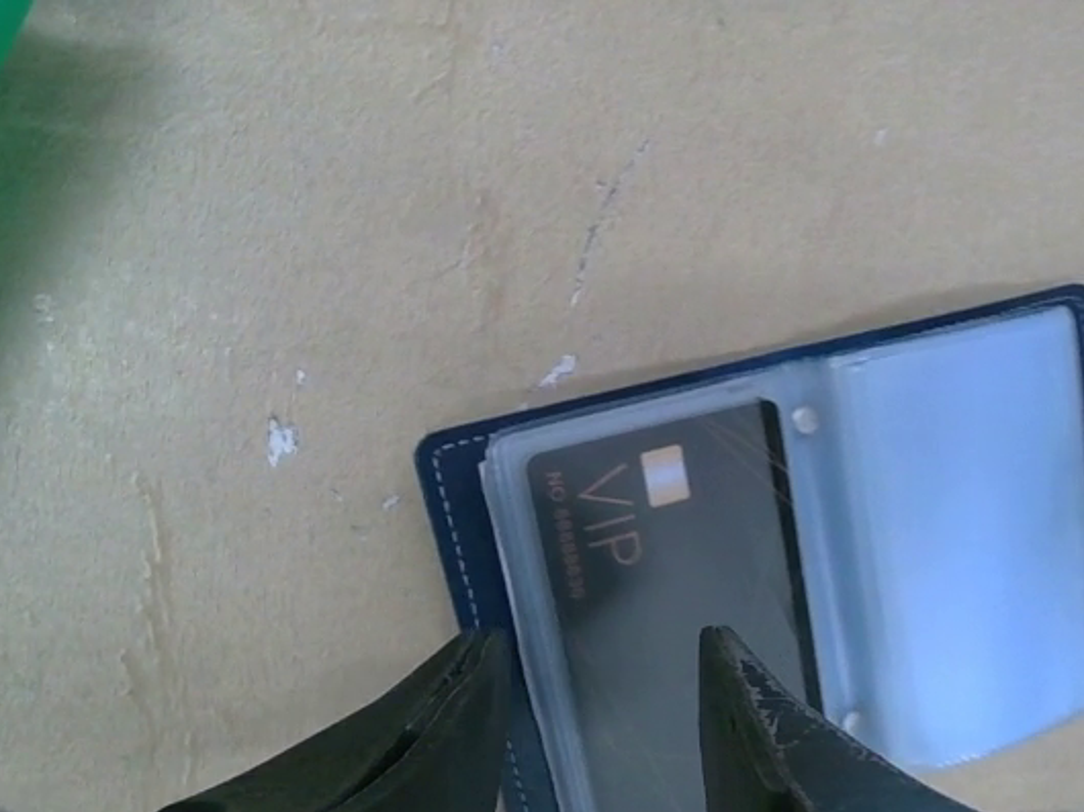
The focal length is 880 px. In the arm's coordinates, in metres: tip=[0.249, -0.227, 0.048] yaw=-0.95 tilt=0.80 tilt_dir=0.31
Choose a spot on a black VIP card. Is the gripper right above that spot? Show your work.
Black VIP card: at (667, 526)
Going straight down, the gripper lands at: (572, 621)
Error right in the image ~ 0.019 m
Error up in the image ~ 0.018 m
Image right, in the arm's axes = (cos(yaw), sin(yaw)) = (cos(-0.95), sin(-0.95)) = (0.582, -0.813)
Image up, in the arm's axes = (-sin(yaw), cos(yaw)) = (0.813, 0.582)
Move = error right * image right + error up * image up = 0.019 * (0.582, -0.813) + 0.018 * (0.813, 0.582) = (0.026, -0.005) m
Target = tip + move = (0.249, -0.227) + (0.026, -0.005) = (0.275, -0.232) m
Length of the move = sqrt(0.026**2 + (-0.005)**2) = 0.026 m
Lined up (within 0.02 m)? 0.026 >= 0.02, so no
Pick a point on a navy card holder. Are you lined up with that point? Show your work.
Navy card holder: at (860, 495)
Going straight down, the gripper lands at: (572, 621)
Error right in the image ~ 0.062 m
Error up in the image ~ 0.023 m
Image right, in the arm's axes = (cos(yaw), sin(yaw)) = (cos(-0.95), sin(-0.95)) = (0.582, -0.813)
Image up, in the arm's axes = (-sin(yaw), cos(yaw)) = (0.813, 0.582)
Move = error right * image right + error up * image up = 0.062 * (0.582, -0.813) + 0.023 * (0.813, 0.582) = (0.055, -0.037) m
Target = tip + move = (0.249, -0.227) + (0.055, -0.037) = (0.304, -0.264) m
Length of the move = sqrt(0.055**2 + (-0.037)**2) = 0.066 m
Lined up (within 0.02 m)? 0.066 >= 0.02, so no
